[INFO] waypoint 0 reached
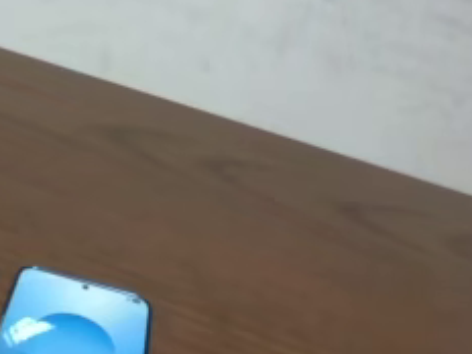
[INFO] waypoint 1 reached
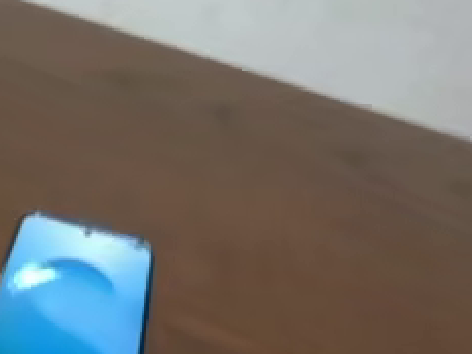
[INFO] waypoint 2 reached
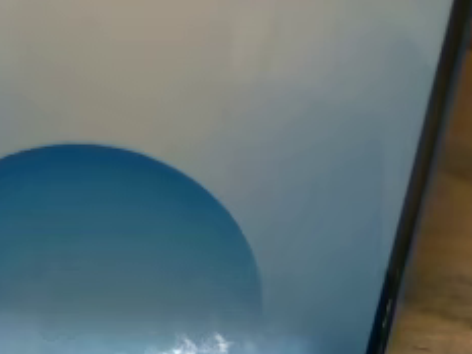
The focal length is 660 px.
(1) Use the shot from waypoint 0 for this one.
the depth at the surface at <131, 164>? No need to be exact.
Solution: roughly 19 inches
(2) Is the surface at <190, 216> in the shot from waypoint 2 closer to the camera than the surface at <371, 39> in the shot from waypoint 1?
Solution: yes
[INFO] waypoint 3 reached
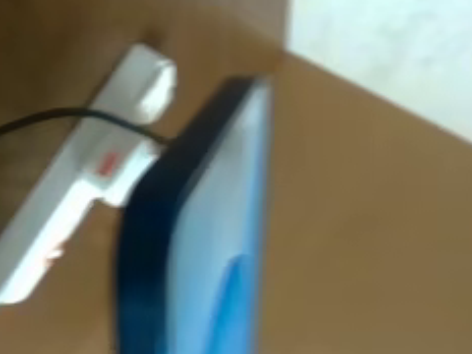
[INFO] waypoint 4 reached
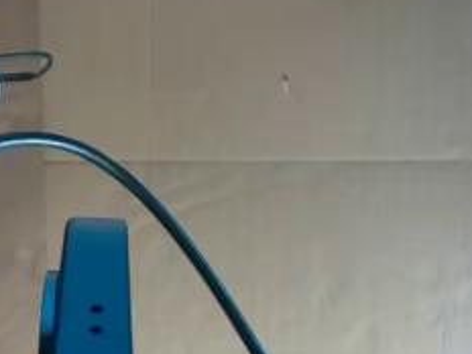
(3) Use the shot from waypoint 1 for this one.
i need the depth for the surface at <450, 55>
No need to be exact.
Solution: roughly 25 inches
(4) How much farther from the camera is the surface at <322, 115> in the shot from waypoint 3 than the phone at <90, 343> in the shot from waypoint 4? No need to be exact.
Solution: 32 inches
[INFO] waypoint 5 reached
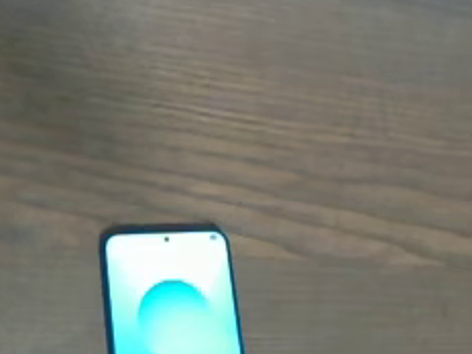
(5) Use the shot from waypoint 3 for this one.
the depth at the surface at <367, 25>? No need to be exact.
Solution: roughly 30 inches
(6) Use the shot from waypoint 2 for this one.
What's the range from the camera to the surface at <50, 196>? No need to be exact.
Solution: roughly 3 inches
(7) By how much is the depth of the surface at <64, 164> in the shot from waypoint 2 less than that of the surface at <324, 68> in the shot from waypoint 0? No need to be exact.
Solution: 21 inches
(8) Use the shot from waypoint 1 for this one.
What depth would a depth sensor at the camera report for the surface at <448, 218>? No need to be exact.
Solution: roughly 21 inches
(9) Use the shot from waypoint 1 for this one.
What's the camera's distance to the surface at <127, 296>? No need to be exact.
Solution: roughly 13 inches
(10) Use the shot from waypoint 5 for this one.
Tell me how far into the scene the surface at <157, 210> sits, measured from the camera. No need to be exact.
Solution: roughly 15 inches
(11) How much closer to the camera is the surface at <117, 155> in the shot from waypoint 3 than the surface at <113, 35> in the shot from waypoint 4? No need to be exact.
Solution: 21 inches
